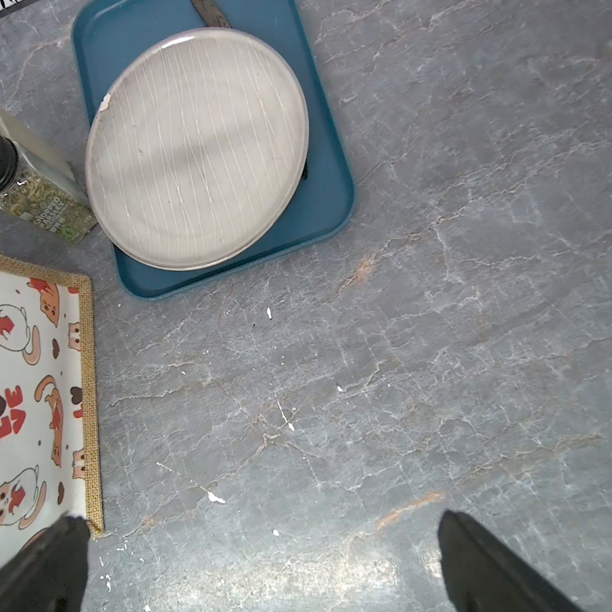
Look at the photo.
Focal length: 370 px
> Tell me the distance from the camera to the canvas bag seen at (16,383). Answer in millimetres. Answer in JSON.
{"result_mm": 247}
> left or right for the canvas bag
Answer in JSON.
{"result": "left"}
